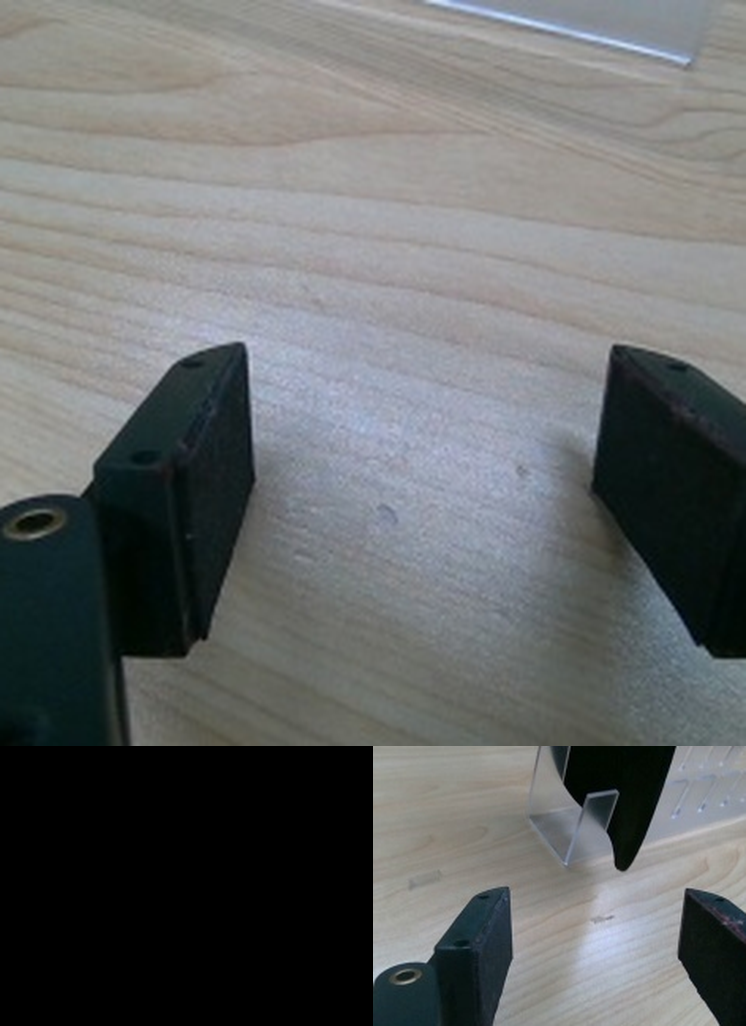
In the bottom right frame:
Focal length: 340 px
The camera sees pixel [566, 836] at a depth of 0.297m.
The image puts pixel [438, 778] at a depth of 0.312m.
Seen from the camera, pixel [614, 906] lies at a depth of 0.260m.
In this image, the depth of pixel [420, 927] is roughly 0.211m.
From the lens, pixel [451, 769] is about 0.327m away.
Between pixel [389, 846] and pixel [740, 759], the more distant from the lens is pixel [740, 759].
